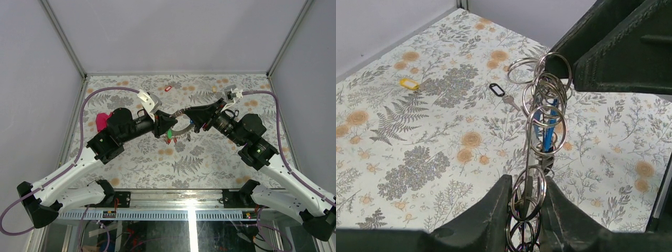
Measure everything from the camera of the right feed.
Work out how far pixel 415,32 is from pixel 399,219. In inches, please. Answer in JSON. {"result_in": 21.0}
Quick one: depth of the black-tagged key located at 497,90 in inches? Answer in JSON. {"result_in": 26.1}
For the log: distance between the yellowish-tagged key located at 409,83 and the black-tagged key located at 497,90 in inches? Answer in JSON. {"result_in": 8.0}
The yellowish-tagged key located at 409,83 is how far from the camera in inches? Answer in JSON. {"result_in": 26.1}
